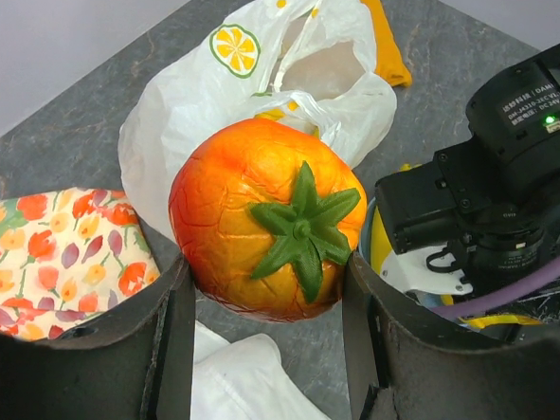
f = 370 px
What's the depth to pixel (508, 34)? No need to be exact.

Approx. 27 inches.

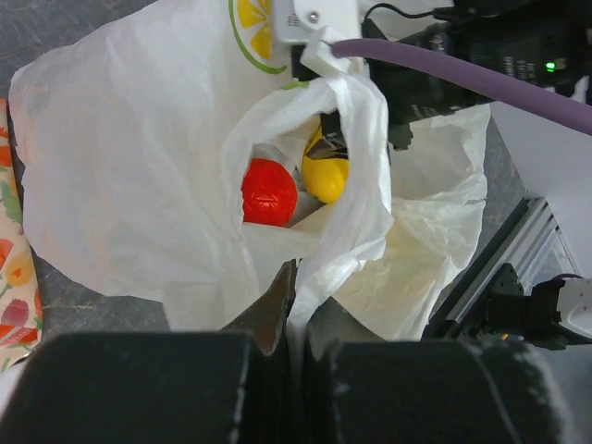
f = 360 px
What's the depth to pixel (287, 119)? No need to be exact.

Approx. 6 inches.

